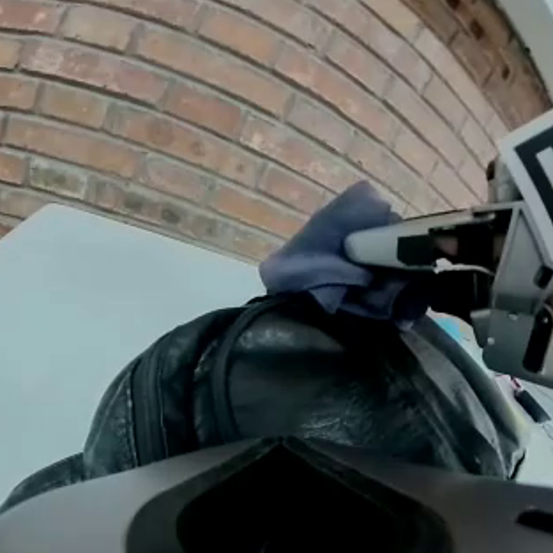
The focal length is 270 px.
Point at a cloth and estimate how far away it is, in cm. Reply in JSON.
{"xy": [313, 262], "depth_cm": 20.3}
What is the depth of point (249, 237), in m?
0.473
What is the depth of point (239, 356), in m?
0.161
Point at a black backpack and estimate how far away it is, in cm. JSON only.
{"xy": [278, 366], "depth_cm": 16.1}
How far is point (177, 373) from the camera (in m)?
0.143
